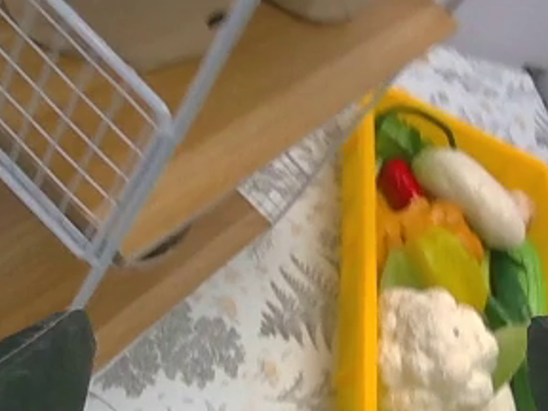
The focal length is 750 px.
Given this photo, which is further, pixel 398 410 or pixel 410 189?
pixel 410 189

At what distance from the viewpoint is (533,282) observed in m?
0.70

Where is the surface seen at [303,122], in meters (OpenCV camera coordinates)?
(0.014, -0.037, 0.341)

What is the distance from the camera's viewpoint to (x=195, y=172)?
296 millimetres

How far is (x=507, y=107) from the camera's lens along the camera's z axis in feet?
3.15

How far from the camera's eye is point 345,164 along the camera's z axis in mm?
705

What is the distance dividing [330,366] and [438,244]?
13.6cm

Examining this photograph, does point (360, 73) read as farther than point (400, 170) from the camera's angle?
No

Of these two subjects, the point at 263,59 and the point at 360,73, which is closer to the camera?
the point at 263,59

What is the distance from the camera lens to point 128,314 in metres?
0.52

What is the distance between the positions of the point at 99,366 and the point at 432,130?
415 mm

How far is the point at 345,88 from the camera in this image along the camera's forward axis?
36.8cm

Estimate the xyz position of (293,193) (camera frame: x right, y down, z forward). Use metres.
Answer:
(0.019, -0.010, 0.679)

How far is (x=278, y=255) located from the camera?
63.0 centimetres

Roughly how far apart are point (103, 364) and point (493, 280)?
0.39 m

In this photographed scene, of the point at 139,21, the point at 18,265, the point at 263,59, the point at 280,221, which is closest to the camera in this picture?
the point at 139,21

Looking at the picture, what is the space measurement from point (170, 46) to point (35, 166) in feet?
0.25

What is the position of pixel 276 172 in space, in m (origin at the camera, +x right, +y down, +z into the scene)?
(0.004, -0.030, 0.684)

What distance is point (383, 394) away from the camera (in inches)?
21.62

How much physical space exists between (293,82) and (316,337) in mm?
298

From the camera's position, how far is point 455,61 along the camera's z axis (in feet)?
3.15

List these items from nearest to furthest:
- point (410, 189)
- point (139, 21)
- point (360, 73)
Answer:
1. point (139, 21)
2. point (360, 73)
3. point (410, 189)

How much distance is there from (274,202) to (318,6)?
0.30 m
